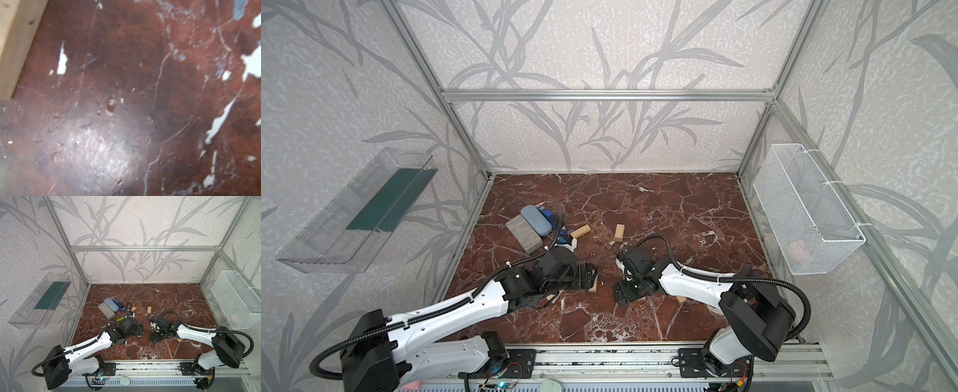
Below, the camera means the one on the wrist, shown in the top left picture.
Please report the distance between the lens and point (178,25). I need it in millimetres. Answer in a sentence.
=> Along the camera's viewing axis, point (178,25) is 101 mm out.
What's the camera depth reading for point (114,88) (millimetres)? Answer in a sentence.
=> The z-distance from the camera to point (114,88) is 112 mm.
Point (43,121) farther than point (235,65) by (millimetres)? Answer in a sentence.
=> The difference in camera distance, point (43,121) minus point (235,65), is 32 mm.
